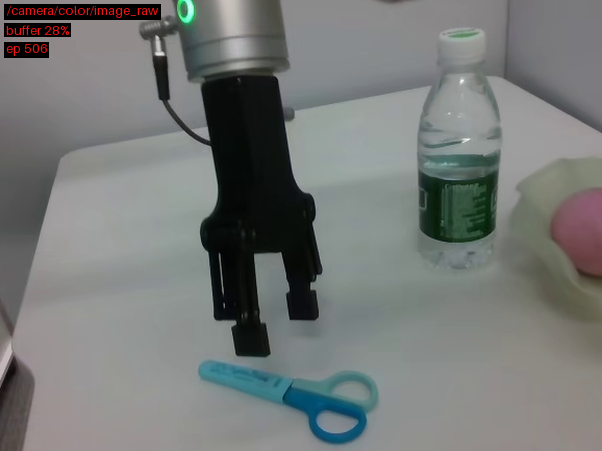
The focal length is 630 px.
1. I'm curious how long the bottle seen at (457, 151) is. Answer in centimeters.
About 18 cm
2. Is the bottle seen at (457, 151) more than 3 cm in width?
Yep
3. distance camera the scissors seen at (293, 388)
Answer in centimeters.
About 41 cm
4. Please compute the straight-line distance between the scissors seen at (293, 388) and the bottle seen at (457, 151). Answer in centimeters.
About 20 cm
